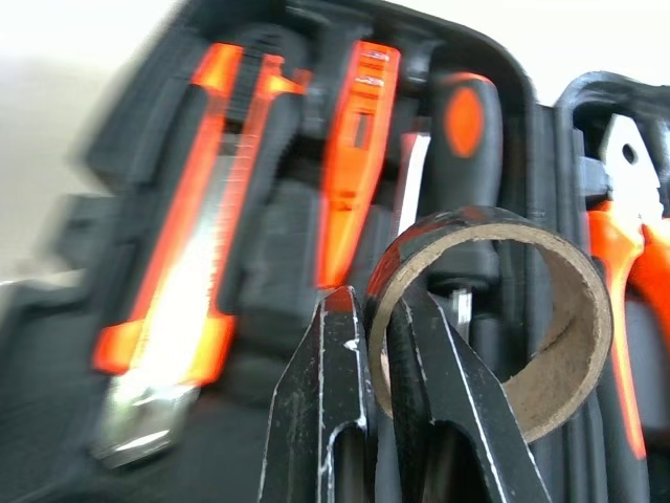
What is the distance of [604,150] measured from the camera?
15.5 centimetres

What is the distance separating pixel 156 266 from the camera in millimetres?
114

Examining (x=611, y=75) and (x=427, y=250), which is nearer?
(x=427, y=250)

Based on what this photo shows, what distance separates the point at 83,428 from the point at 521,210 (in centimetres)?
14.1

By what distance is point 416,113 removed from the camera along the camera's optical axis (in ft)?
0.518

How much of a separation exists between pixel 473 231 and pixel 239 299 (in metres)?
0.071

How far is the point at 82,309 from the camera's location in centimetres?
10.5

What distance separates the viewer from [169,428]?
103mm

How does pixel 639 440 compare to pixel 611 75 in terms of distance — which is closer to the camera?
pixel 639 440

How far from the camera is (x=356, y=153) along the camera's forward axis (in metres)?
0.140

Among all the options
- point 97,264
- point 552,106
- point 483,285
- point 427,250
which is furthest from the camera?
point 552,106

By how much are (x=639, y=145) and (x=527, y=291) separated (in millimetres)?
84

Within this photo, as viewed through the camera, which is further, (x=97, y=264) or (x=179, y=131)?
(x=179, y=131)

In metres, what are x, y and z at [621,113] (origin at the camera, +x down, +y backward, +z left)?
(-0.056, -0.164, -0.117)

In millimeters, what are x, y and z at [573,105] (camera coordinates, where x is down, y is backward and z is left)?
(-57, -160, -95)

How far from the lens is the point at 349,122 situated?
0.145m

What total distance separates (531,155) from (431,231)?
0.292 feet

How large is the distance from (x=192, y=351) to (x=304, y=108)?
92mm

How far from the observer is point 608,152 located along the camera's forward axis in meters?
0.153

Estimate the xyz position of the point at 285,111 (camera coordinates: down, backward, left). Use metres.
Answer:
(-0.049, -0.144, 0.016)

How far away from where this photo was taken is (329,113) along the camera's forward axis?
0.487ft

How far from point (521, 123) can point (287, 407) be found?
0.456 feet

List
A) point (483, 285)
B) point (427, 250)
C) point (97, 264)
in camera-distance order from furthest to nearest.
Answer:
point (483, 285)
point (97, 264)
point (427, 250)
